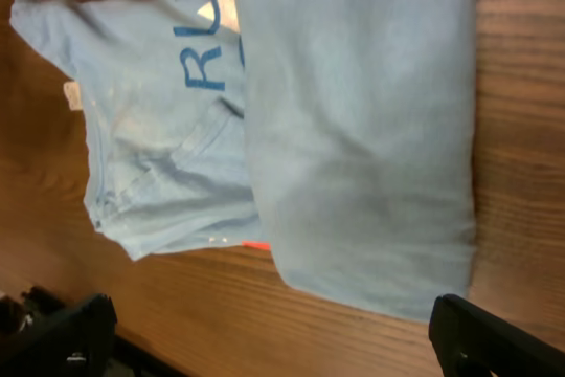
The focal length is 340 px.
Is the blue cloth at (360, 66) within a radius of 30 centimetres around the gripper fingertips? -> yes
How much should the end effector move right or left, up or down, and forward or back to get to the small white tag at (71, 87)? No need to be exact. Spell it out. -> left by twenty centimetres, then up by two centimetres, then forward by twenty-six centimetres
